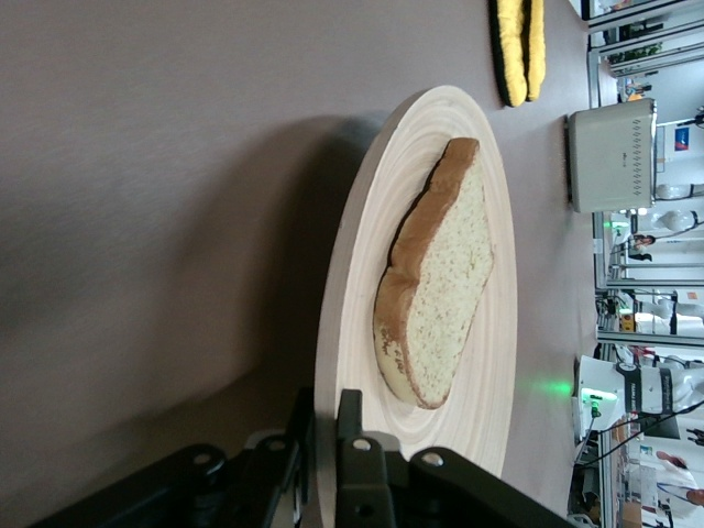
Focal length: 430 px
the surface at x=114, y=234 distance to camera: 0.13 m.
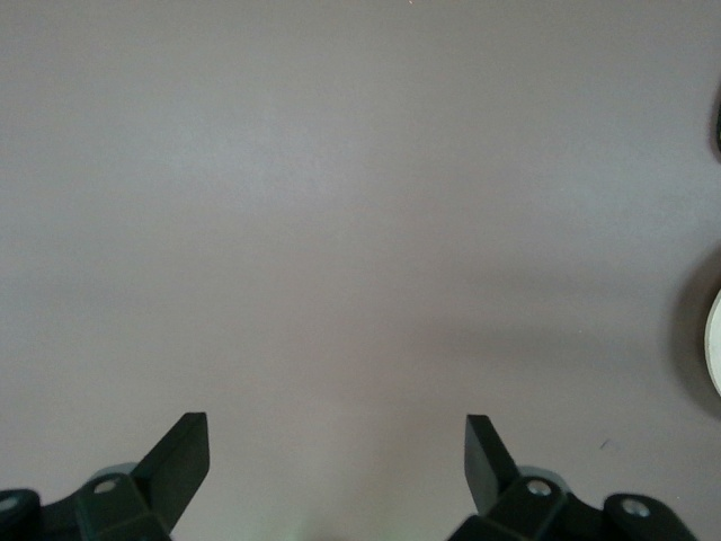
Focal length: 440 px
the surface at x=297, y=259 distance to camera: 0.63 m.
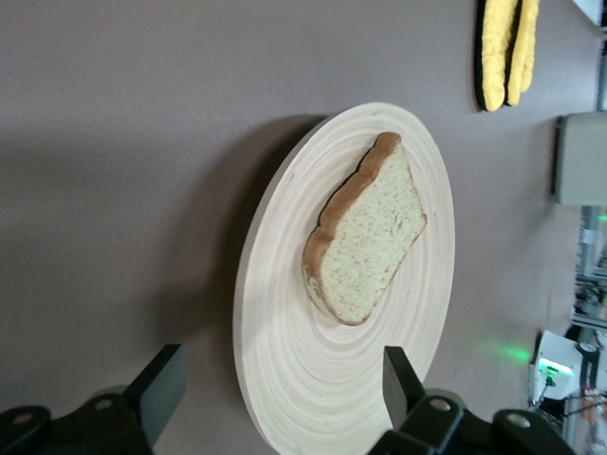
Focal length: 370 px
the surface at x=266, y=437 distance to camera: 0.24 m.
